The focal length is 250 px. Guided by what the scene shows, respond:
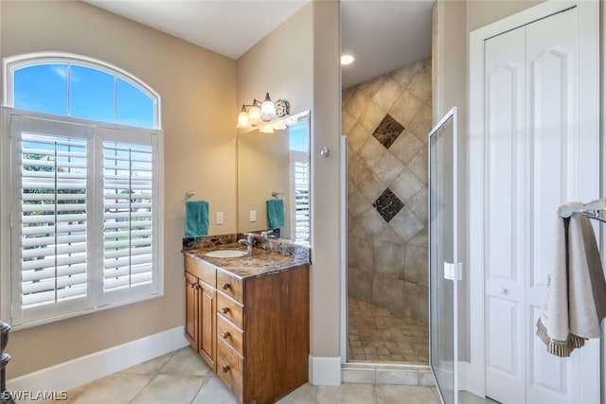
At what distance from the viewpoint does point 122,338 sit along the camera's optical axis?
2.13 m

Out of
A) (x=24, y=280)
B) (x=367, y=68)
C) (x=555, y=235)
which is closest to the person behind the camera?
(x=555, y=235)

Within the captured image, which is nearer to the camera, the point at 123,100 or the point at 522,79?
the point at 522,79

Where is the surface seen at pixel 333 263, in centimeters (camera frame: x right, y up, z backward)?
(24, -47, -195)

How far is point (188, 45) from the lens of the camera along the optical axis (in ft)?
8.17

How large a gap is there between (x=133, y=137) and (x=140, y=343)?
178 centimetres

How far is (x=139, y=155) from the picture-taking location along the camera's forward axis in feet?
7.16

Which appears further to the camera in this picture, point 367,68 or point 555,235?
point 367,68

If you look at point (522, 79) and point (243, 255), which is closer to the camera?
point (522, 79)

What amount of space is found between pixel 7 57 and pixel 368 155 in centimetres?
320

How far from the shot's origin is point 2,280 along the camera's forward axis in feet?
5.40

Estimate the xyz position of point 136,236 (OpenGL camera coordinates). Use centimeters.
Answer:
(-142, -29, -217)

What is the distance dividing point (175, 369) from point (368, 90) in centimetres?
355

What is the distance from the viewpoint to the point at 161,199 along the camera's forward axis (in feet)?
7.58

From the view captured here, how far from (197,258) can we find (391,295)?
2206mm

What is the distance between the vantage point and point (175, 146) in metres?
2.40

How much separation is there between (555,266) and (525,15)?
161 centimetres

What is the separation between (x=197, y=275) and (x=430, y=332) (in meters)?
1.98

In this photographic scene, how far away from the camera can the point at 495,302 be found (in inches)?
68.6

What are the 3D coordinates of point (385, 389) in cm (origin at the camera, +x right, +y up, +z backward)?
(61, -139, -189)

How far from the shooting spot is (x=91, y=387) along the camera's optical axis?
75.3 inches

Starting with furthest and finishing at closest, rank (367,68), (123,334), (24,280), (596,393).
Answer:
(367,68) → (123,334) → (24,280) → (596,393)

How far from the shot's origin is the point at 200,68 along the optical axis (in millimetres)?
2562
